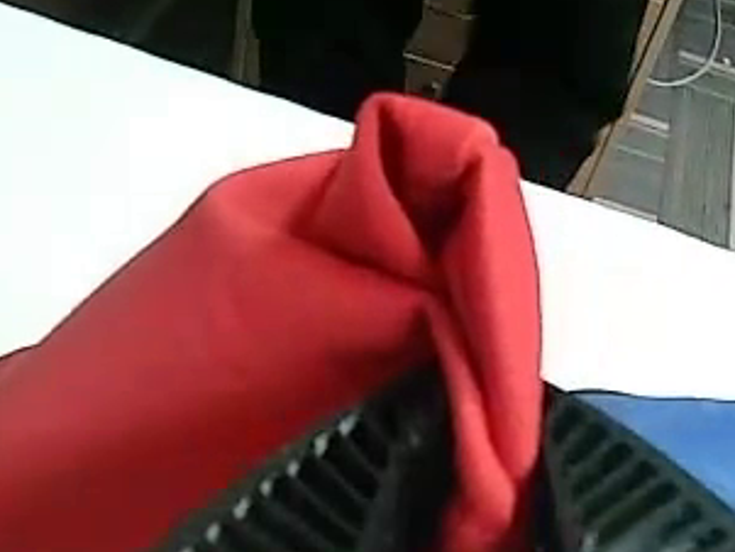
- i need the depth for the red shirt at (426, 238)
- 0.141 m
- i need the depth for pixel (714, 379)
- 0.489 m
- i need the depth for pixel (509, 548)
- 0.125 m
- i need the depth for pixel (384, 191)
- 0.139 m
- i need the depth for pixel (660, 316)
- 0.510 m
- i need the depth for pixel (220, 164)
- 0.534 m
